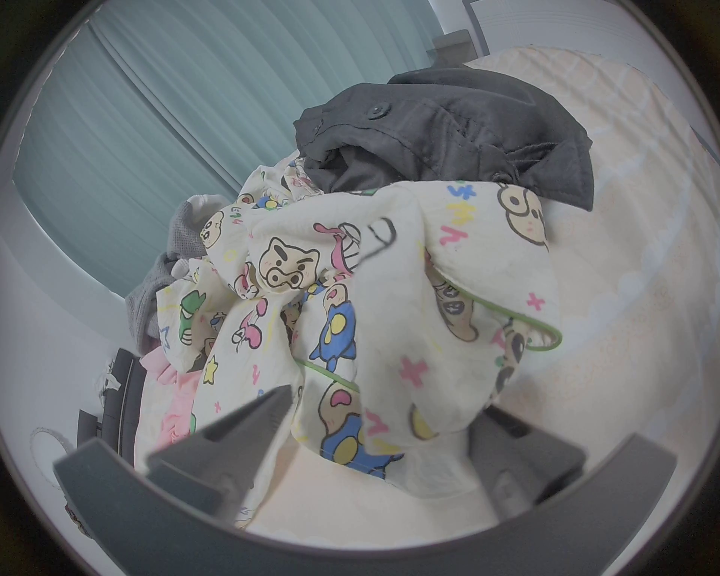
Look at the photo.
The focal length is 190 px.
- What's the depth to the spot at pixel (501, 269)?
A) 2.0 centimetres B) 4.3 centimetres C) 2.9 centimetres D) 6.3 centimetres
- D
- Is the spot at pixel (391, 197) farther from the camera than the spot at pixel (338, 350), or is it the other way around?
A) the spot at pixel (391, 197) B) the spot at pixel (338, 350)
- B
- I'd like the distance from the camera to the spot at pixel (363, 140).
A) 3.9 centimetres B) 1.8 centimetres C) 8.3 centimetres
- C
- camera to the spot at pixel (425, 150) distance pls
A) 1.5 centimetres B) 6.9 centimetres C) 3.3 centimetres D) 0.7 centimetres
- B
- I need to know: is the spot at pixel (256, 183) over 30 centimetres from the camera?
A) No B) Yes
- A
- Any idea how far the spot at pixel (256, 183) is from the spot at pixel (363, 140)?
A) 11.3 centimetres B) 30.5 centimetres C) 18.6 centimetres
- C
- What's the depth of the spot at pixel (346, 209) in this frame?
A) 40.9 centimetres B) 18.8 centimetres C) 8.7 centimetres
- C
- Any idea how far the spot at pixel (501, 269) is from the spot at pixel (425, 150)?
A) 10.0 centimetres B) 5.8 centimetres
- B
